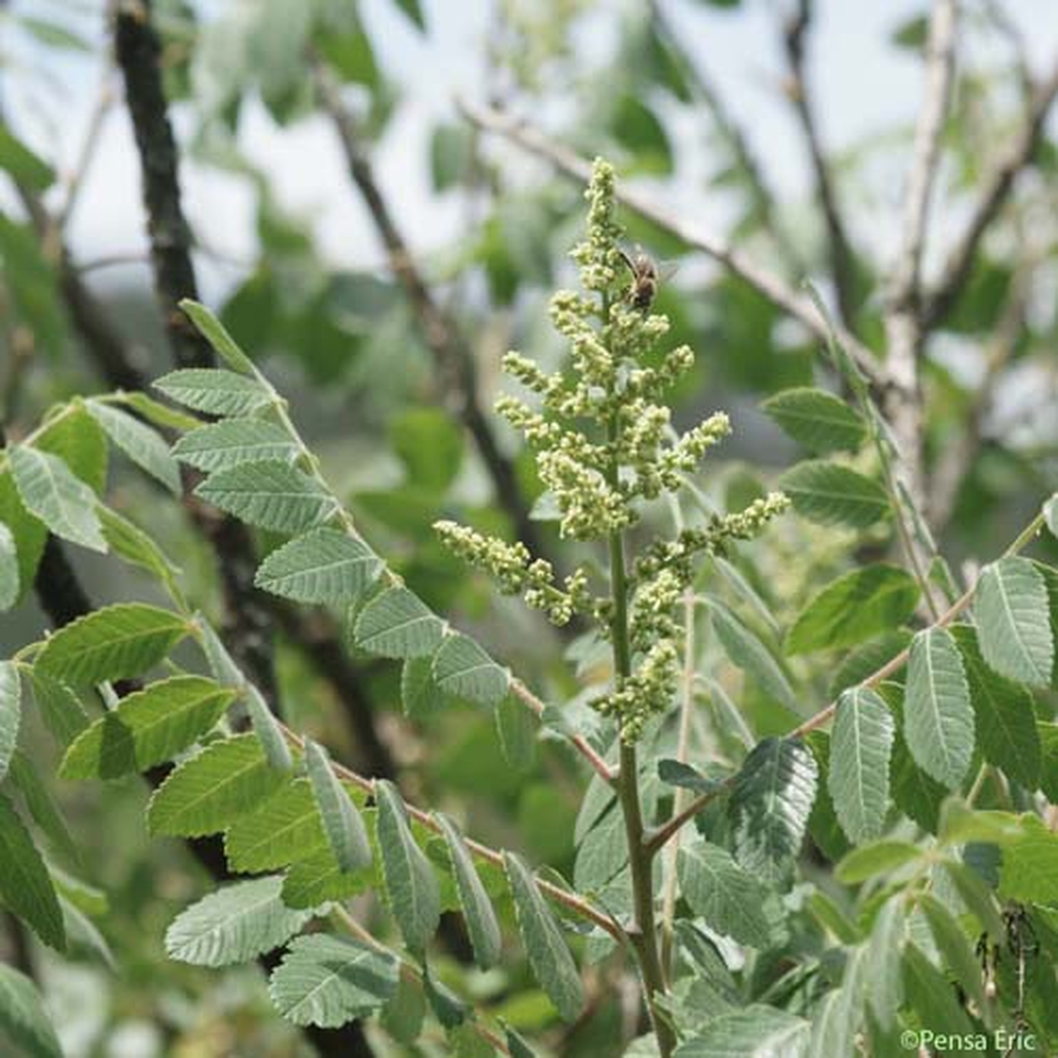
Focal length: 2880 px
how far away is the green flower panicle from the camera in this shot
Report lengths in centimeters. Round it. Say it as you would aloud. Sixty-one centimetres.
how far away is the green leaflet seen at (407, 872) from the camera in this shot
Report lengths in centimeters. Round it. Say it as you would aloud. Sixty centimetres.
how far away is the point at (836, 496) from the camera in this shot
Report lengths in centimeters. Round it. Say it as you would aloud. Seventy-three centimetres.
